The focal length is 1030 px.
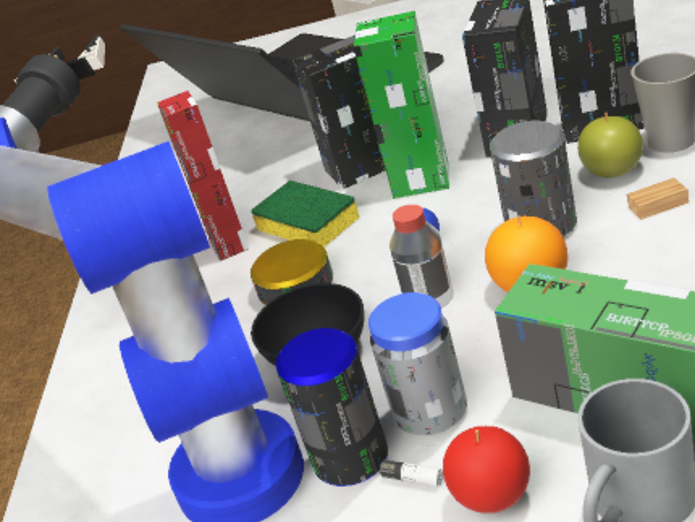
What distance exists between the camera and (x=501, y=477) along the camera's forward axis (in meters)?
0.763

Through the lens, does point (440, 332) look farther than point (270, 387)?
No

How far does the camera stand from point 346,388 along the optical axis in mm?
800

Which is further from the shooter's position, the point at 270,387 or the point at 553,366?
the point at 270,387

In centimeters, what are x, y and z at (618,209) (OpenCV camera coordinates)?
(28.2, -5.4, 108.1)

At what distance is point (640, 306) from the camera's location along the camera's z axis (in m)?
0.801

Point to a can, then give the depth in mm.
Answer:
(534,173), 1008 mm

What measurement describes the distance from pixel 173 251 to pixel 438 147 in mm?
499

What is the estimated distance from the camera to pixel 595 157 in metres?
1.100

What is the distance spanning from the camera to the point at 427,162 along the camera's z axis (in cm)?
117.5

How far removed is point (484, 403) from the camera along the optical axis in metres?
0.897

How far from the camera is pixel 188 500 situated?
0.840m

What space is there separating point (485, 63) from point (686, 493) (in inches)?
22.59

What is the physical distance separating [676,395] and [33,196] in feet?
1.672

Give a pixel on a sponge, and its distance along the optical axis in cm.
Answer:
[306, 214], 116.8 cm

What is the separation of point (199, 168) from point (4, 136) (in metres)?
0.234

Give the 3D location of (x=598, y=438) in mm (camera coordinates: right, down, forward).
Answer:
(189, 134, 785)

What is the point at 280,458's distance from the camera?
0.851 meters
